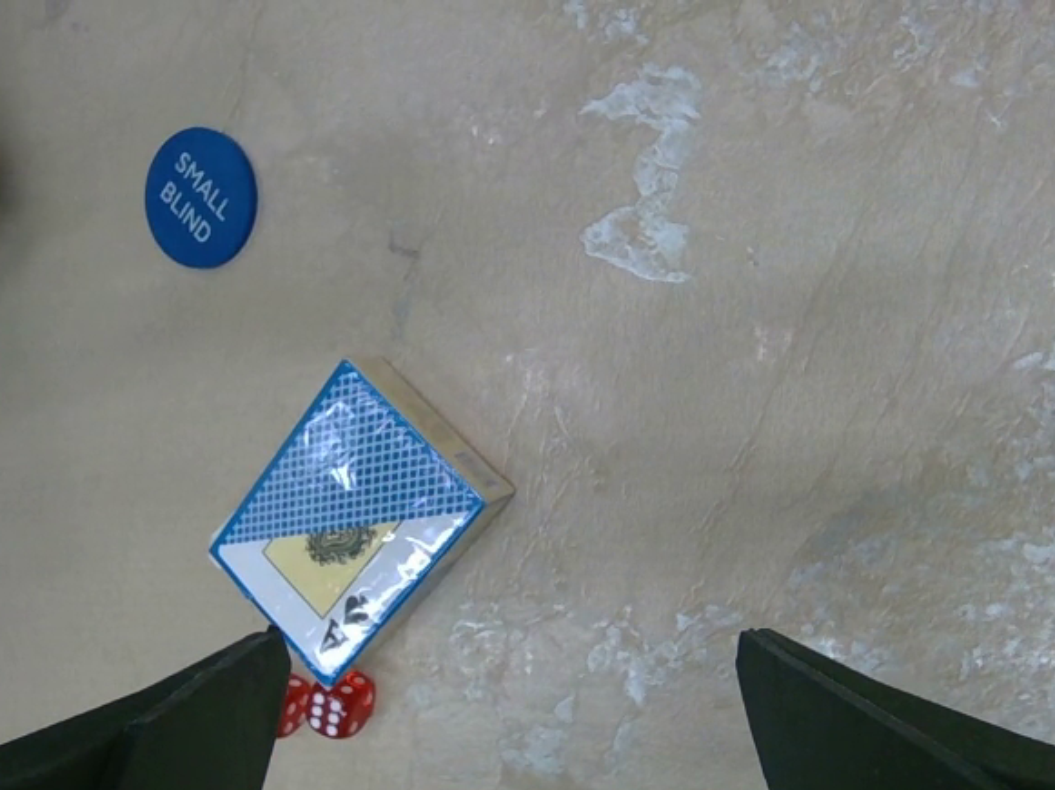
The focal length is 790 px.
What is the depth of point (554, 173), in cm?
23.4
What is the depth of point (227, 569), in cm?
27.2
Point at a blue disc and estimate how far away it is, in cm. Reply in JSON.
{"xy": [202, 189], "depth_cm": 27.8}
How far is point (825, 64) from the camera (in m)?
0.203
